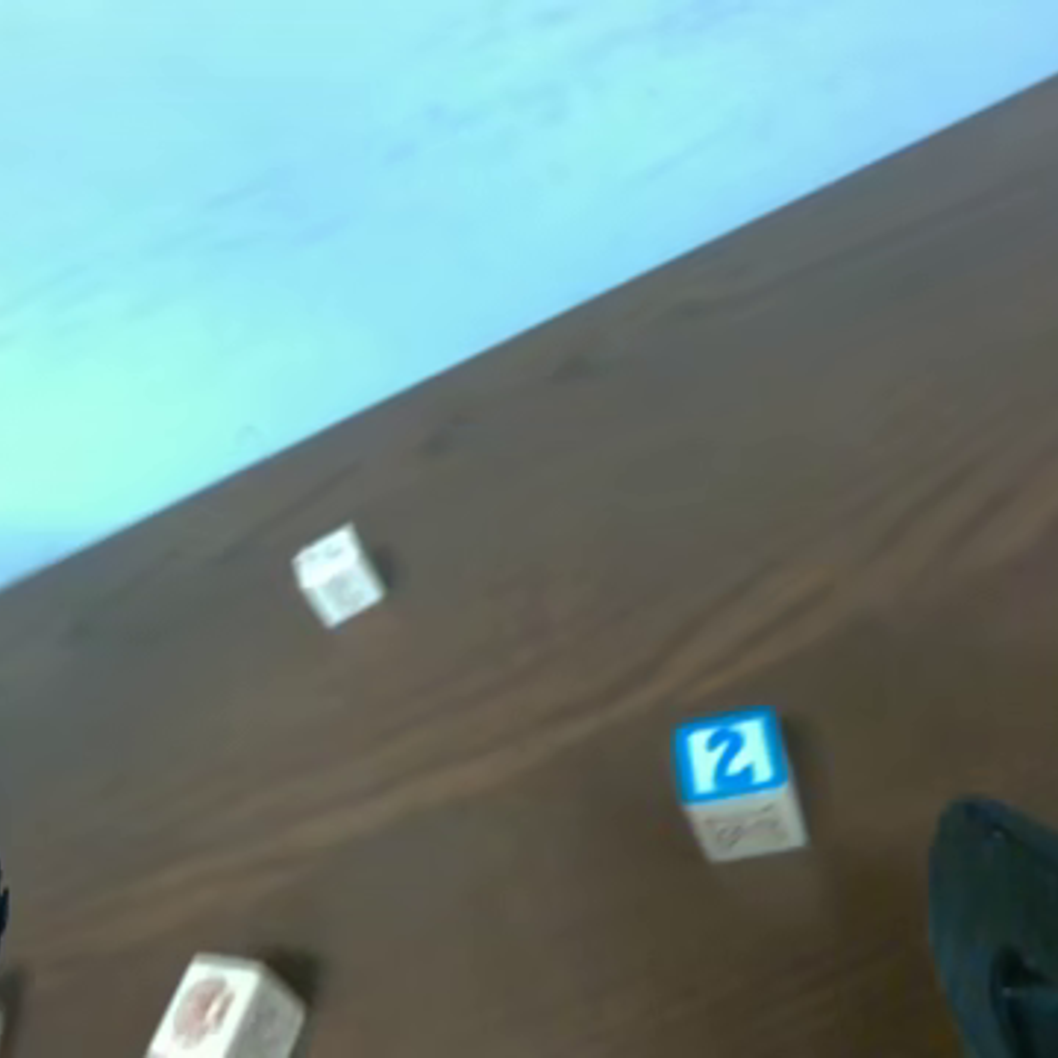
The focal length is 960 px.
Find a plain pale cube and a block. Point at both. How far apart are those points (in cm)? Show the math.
Plain pale cube: pixel (233, 1009), depth ~ 28.3 cm
Block: pixel (730, 747), depth ~ 28.0 cm
Difference across the image ~ 16.7 cm
Depth difference = 28.3 - 28.0 = 0.3 cm
Straight-line distance = sqrt(difference across the image**2 + depth difference**2) = sqrt(16.7**2 + 0.3**2) = 16.7 cm
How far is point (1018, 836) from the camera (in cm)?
8.0
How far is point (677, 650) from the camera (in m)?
0.36
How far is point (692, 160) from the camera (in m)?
0.60
